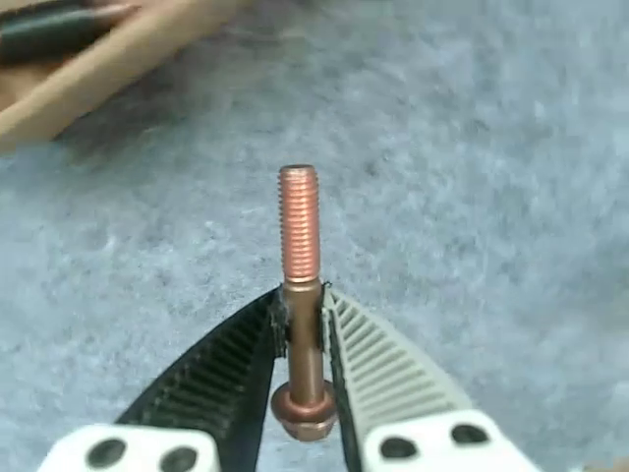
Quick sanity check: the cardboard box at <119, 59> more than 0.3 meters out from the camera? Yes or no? No
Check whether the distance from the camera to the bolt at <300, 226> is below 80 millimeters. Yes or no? No
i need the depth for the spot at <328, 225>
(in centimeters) Approx. 19.2 centimeters
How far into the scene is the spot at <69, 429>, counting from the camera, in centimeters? Approx. 23.6 centimeters
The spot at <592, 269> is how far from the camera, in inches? Approx. 7.7 inches
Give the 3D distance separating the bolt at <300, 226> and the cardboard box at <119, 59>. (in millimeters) Approx. 70 millimeters
